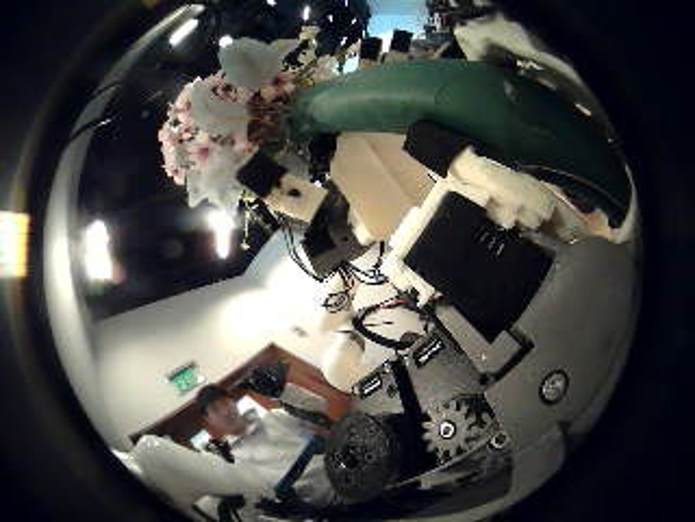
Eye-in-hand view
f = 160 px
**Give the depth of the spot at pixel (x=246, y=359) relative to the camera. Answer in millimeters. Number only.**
1356

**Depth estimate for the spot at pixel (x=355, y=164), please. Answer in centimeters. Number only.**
9.7

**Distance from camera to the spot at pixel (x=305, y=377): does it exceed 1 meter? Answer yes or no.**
yes

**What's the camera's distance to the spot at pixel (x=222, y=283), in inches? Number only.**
92.0

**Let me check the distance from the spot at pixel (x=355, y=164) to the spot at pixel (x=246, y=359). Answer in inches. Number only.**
77.0

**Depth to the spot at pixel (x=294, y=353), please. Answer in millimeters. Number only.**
1618

